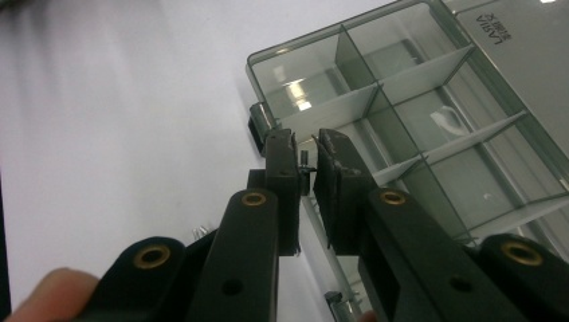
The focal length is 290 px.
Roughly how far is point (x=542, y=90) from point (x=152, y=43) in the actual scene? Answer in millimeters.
It comes to 292 millimeters.
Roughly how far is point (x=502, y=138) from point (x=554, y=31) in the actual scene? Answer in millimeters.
It comes to 95 millimeters.
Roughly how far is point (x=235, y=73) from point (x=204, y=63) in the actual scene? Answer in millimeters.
It comes to 28 millimeters.
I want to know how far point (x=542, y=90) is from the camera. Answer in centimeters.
About 19.5 centimeters.
